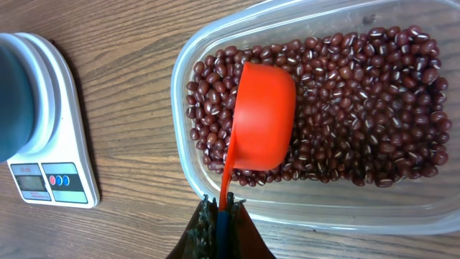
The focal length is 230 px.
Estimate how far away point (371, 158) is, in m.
0.141
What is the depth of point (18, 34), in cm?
26.9
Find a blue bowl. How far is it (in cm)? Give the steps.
Location: (16, 99)
Opposite edges: (16, 60), (16, 152)
Apparent size = 152 - 60 = 92 px
True size: about 10.0 cm
Distance from the camera = focal length * true size / apparent size = 230 * 10.0 / 92 = 25.0 cm
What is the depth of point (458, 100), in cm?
14.6
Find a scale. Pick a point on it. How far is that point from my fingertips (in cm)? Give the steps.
Where the fingertips would meet: at (227, 214), depth: about 9.5 cm
Scale: at (50, 165), depth: about 29.1 cm
Ahead = object depth - fingertip depth = 29.1 - 9.5 = 19.6 cm
Right of the fingertips: about -22.3 cm
Down from the fingertips: about 1.1 cm
Distance = sqrt(ahead^2 + right^2 + down^2) = sqrt(19.6^2 + (-22.3)^2 + 1.1^2) = 29.7 cm
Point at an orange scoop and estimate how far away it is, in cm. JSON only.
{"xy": [266, 98], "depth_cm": 11.4}
